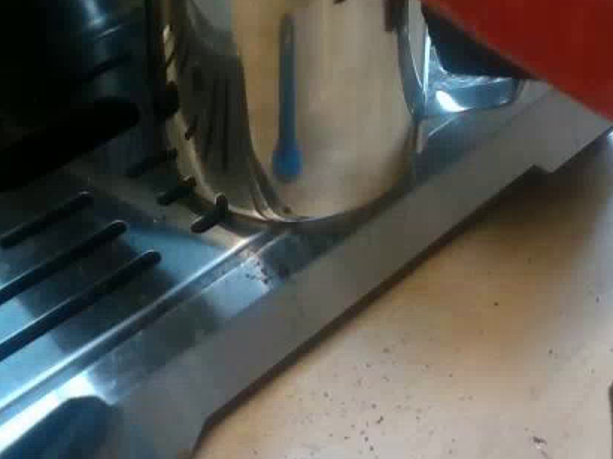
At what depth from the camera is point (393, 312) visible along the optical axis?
309 mm

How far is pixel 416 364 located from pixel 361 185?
7.1 centimetres

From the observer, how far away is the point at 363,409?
11.15 inches

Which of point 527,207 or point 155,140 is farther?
point 527,207

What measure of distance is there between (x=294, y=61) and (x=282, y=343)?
3.49 inches

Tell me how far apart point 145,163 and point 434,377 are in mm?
114

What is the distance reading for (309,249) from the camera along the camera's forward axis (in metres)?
0.260

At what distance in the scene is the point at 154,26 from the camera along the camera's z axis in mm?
228

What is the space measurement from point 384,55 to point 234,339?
0.086 meters

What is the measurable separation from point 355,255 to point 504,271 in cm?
7.6

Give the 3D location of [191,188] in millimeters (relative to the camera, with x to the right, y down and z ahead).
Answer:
(-34, -12, 268)

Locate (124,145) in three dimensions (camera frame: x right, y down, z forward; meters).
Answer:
(-0.055, -0.026, 0.279)

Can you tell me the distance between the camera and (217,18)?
208 millimetres

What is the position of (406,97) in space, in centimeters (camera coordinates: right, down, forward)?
(2.7, -3.6, 24.3)

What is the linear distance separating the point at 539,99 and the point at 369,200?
0.079 m

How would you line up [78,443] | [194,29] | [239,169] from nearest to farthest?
[78,443]
[194,29]
[239,169]

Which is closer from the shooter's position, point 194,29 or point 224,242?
point 194,29

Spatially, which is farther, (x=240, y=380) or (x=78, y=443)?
(x=240, y=380)

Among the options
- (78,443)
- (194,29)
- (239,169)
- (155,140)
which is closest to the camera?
(78,443)

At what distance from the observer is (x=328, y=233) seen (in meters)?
0.264

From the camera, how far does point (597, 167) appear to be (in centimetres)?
35.9

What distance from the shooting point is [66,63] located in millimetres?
305

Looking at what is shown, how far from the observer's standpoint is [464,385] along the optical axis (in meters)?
0.289
